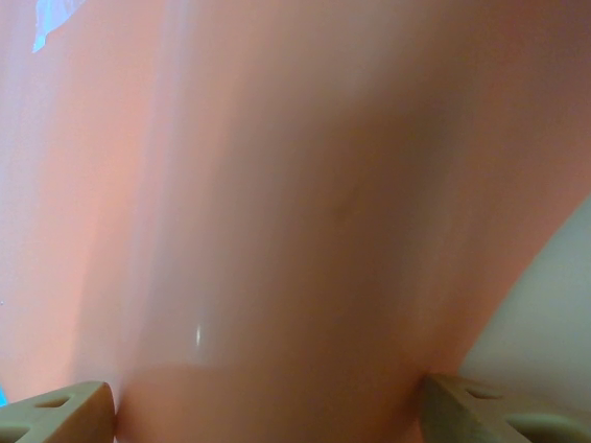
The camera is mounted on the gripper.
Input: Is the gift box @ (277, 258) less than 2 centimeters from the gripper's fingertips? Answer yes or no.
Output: no
